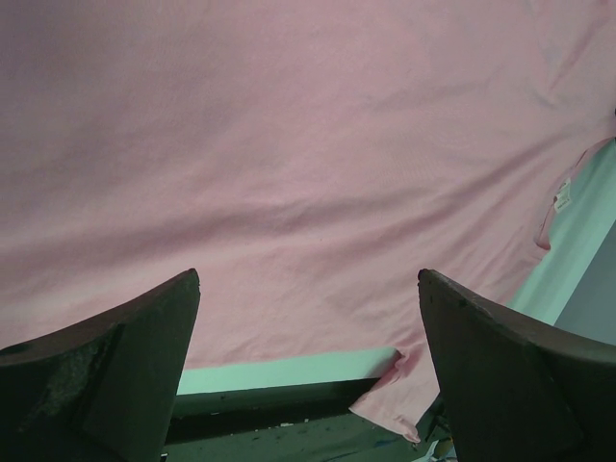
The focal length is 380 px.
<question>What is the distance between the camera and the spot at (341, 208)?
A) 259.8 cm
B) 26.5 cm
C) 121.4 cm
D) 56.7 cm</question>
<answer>B</answer>
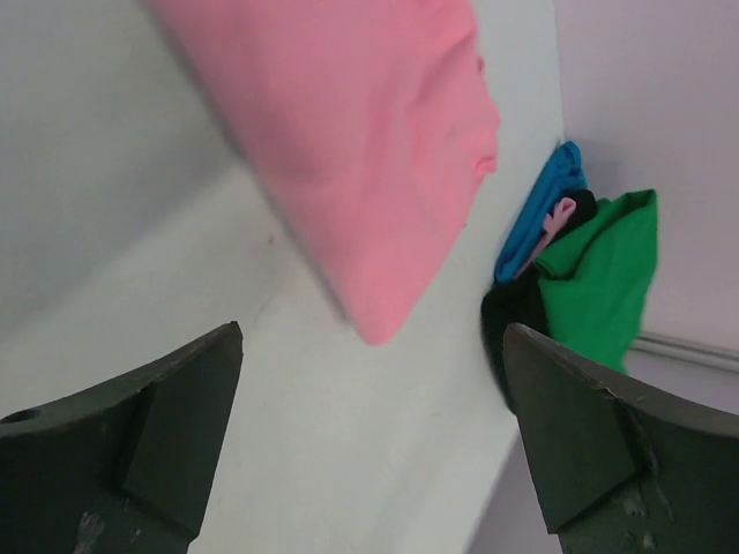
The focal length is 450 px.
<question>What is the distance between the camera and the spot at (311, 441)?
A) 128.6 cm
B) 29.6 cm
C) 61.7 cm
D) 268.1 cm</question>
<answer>B</answer>
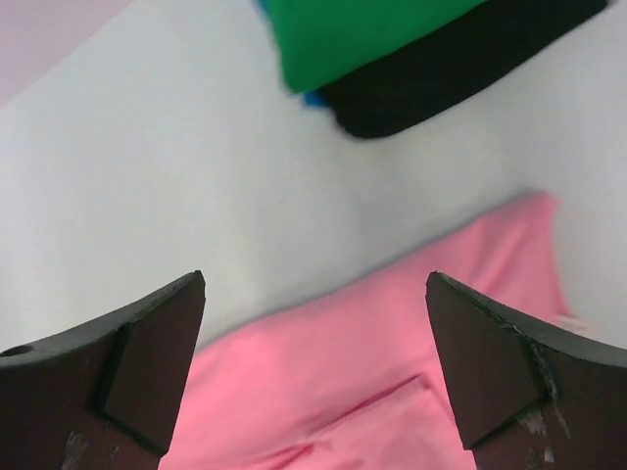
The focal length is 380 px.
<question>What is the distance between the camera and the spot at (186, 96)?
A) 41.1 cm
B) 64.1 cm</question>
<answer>A</answer>
